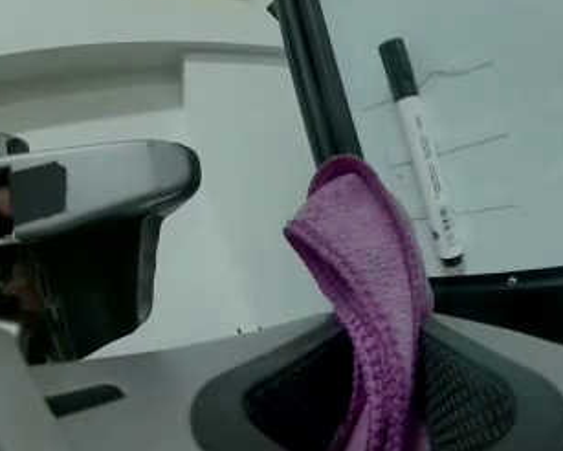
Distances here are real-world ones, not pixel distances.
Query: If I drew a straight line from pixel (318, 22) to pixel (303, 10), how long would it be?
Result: 2.1 cm.
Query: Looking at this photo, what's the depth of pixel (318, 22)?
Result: 18.1 cm.
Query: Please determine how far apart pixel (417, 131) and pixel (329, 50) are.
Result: 10.1 cm.
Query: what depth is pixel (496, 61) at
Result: 10.0 cm.
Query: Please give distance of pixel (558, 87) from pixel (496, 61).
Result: 3.8 cm.
